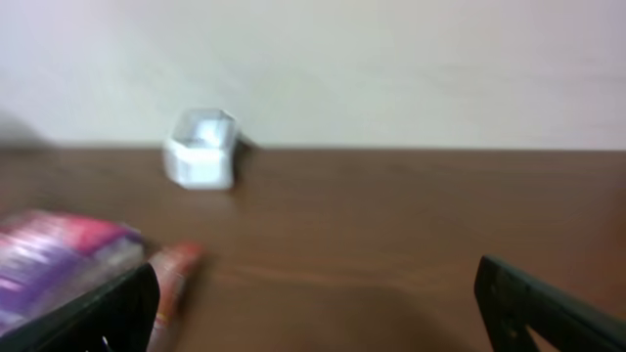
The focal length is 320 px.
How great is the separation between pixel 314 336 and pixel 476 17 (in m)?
0.507

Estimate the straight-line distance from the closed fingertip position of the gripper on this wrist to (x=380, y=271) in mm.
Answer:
259

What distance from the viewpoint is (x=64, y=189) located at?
518 millimetres

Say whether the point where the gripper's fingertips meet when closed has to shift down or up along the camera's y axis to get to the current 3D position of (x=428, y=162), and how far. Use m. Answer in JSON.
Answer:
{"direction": "up", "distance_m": 0.055}

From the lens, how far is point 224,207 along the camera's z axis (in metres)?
0.451

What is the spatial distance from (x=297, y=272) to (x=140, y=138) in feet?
1.614

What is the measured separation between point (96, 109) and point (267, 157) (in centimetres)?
36.4

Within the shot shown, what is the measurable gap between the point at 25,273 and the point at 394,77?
0.534 m

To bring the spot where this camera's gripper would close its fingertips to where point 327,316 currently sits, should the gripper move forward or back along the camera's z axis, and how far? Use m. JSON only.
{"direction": "forward", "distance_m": 0.194}

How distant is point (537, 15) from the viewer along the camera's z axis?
0.476 metres

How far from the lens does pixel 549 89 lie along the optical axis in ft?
1.719

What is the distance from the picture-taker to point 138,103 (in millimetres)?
613

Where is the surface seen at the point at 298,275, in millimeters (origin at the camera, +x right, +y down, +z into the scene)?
(-12, 106, 335)

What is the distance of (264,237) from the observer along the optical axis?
39.3 centimetres

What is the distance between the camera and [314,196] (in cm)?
47.1

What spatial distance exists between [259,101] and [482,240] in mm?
423

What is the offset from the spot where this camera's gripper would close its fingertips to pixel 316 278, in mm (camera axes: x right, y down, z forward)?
(7, 73, 235)

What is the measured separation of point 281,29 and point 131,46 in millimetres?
275

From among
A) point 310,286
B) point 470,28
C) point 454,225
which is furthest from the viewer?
point 470,28

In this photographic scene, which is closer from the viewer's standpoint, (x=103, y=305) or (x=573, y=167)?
(x=103, y=305)

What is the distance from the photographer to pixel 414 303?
0.296 meters

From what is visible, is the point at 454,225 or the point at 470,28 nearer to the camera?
the point at 454,225

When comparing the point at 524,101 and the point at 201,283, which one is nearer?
the point at 201,283

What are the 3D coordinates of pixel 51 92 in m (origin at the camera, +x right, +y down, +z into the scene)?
(-0.512, -0.163, 0.622)

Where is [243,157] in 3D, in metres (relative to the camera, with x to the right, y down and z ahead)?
(-0.125, -0.031, 0.595)

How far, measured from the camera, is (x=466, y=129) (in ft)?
1.873

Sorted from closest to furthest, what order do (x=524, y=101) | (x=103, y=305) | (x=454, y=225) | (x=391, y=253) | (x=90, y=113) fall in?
(x=103, y=305) → (x=391, y=253) → (x=454, y=225) → (x=524, y=101) → (x=90, y=113)
